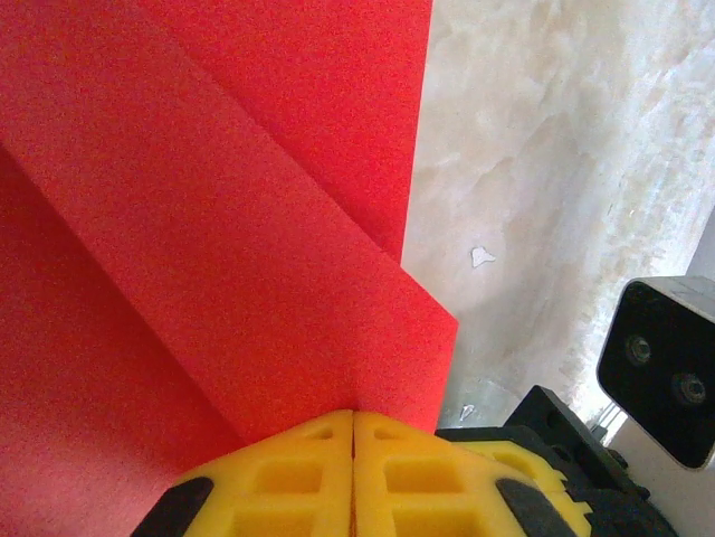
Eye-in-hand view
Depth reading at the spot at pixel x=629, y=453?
14.7 centimeters
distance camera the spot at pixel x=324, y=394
8.6 centimeters
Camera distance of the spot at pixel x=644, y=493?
13.4 centimeters
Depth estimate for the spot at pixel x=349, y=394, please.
8.9 centimeters
